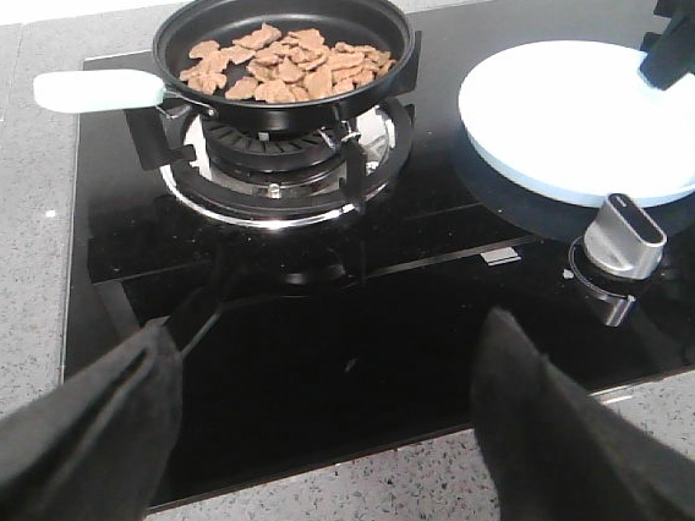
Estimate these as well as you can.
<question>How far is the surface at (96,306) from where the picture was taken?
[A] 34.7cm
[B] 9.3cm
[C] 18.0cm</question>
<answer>A</answer>
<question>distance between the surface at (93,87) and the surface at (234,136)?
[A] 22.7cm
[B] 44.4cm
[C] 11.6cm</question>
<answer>C</answer>
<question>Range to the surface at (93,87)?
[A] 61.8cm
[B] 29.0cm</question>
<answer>B</answer>
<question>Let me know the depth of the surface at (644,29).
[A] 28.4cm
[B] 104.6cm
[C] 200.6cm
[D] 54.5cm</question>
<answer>D</answer>
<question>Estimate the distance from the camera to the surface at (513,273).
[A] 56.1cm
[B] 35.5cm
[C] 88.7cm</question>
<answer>B</answer>
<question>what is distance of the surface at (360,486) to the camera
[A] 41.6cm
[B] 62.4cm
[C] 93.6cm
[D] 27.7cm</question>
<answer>D</answer>
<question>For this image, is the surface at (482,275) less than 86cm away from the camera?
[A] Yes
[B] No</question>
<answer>A</answer>
